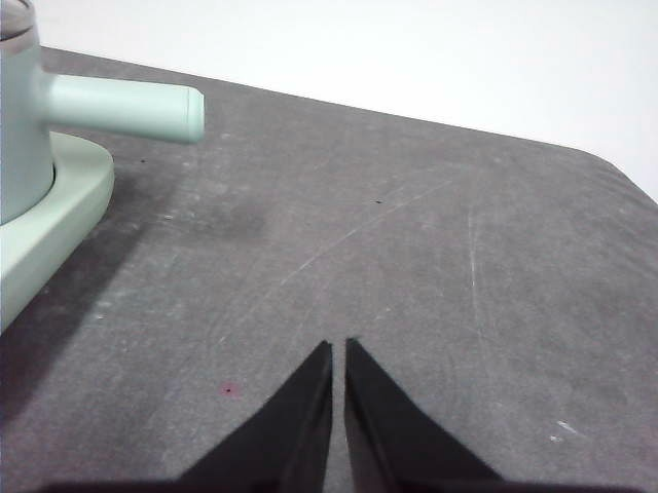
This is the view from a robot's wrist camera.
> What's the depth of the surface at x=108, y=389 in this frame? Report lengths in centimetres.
The depth is 23.4 centimetres.
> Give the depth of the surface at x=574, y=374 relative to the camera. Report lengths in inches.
Depth: 12.2 inches.
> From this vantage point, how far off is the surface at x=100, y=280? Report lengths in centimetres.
Roughly 29.6 centimetres from the viewpoint.
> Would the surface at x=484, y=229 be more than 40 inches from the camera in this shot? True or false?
False.
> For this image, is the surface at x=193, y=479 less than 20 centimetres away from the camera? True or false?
True.
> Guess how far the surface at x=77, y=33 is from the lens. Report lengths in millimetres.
I'd estimate 654 millimetres.
